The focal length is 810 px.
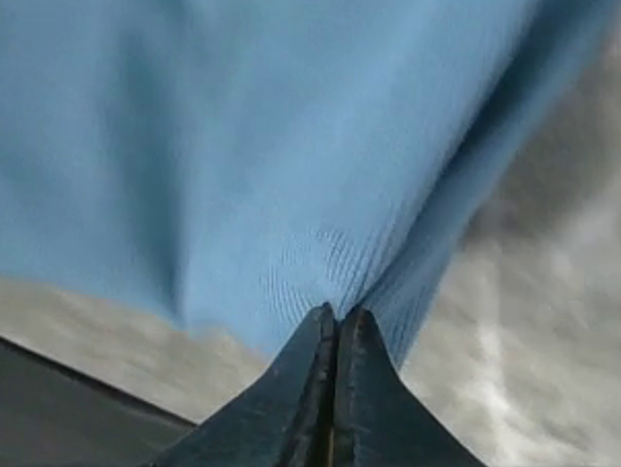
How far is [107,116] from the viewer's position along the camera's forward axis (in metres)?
0.238

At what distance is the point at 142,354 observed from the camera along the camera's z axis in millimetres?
303

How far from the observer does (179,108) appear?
23.4cm

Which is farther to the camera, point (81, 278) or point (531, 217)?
point (81, 278)

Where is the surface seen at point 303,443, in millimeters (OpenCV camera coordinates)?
(-1, 22, 86)

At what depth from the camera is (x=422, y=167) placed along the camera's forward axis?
0.169 m

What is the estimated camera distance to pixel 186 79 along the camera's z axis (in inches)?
9.05

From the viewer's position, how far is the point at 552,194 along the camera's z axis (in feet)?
0.622

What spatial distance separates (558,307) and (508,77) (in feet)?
0.207

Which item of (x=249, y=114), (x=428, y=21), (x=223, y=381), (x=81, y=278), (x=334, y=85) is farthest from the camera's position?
(x=223, y=381)

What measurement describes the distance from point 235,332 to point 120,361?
0.308ft

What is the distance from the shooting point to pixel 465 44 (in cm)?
16.9

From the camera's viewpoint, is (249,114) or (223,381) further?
(223,381)

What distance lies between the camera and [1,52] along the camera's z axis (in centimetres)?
25.1

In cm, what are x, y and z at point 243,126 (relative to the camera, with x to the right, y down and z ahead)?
(-1.8, -2.9, 22.2)

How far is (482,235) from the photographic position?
0.204 metres

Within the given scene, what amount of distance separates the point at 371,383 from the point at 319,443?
0.67 inches

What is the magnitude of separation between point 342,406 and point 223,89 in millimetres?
144

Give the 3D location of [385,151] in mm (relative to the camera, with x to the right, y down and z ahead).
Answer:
(17, -18, 177)

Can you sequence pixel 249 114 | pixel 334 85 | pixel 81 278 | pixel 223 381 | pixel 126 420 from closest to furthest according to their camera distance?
pixel 334 85, pixel 249 114, pixel 81 278, pixel 223 381, pixel 126 420

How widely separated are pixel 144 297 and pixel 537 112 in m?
0.136

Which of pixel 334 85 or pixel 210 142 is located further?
pixel 210 142

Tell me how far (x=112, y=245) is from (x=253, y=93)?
0.221ft
